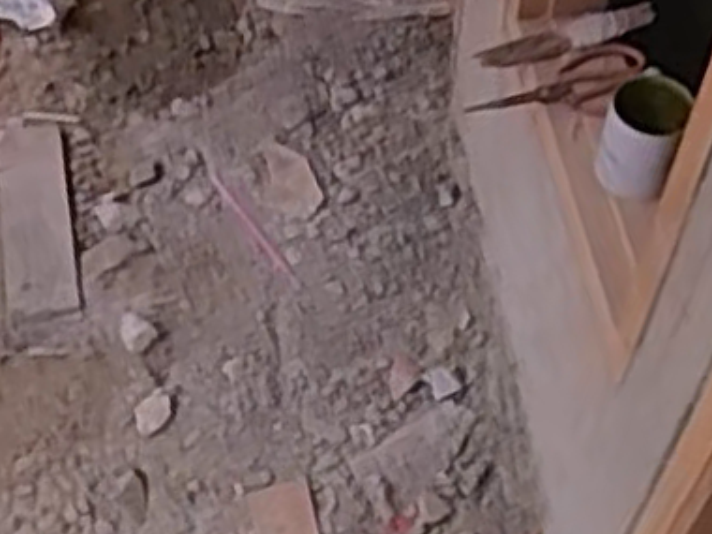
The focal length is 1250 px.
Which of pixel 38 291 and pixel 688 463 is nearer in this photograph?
pixel 688 463

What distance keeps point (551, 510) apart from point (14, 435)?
0.73 meters

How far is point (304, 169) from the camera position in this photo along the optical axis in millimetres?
1990

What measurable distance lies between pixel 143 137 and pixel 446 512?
0.80 meters

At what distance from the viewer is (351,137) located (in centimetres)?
202.4

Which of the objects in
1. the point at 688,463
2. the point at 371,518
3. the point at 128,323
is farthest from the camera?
the point at 128,323

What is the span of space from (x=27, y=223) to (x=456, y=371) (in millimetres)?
700

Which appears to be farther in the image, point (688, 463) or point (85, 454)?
point (85, 454)

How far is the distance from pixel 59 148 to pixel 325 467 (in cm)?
72.2

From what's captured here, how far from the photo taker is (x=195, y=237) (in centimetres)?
192.8

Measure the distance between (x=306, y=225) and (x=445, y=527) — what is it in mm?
524

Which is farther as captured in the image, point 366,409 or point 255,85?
point 255,85

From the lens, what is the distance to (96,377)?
1767 millimetres

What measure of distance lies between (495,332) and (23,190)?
0.77 m

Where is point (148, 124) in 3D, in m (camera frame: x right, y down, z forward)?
(-0.339, -0.233, 2.055)

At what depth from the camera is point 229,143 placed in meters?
2.02

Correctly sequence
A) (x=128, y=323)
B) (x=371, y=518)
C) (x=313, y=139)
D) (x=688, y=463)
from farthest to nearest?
(x=313, y=139)
(x=128, y=323)
(x=371, y=518)
(x=688, y=463)

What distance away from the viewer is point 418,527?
1655 millimetres

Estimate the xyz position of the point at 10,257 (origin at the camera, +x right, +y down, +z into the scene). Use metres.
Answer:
(-0.523, -0.014, 1.896)

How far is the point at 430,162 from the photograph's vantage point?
6.511 feet

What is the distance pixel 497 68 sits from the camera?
4.792 feet

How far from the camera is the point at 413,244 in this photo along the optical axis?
6.223 feet

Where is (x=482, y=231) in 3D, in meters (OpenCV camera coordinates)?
(0.191, -0.054, 1.895)
